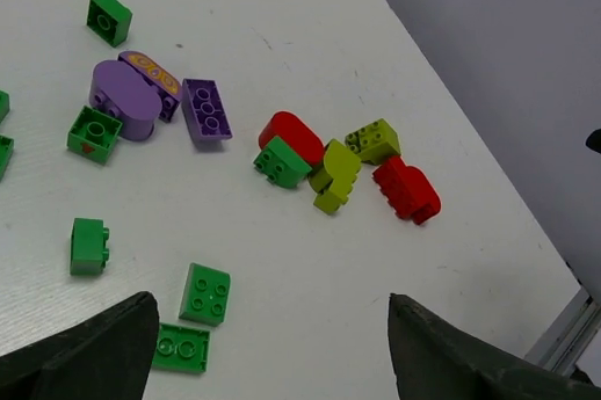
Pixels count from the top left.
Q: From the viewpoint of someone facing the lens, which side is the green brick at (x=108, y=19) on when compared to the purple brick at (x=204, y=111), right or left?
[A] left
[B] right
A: B
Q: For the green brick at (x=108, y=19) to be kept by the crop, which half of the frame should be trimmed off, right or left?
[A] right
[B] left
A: A
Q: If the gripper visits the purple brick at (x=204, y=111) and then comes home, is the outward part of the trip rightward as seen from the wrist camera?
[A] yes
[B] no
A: B
